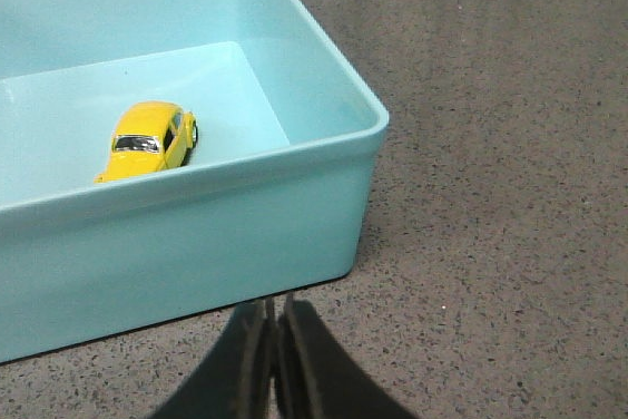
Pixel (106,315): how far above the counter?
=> 2.1 cm
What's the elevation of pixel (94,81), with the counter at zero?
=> 0.0 cm
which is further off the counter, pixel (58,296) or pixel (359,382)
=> pixel (359,382)
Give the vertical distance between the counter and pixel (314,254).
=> 3.0 cm
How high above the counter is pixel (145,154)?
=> 3.5 cm
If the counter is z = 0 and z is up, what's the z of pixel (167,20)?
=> 3.3 cm
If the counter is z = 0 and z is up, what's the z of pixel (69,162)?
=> 0.0 cm
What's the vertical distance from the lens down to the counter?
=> 23.6 cm
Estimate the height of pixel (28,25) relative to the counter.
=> 4.7 cm
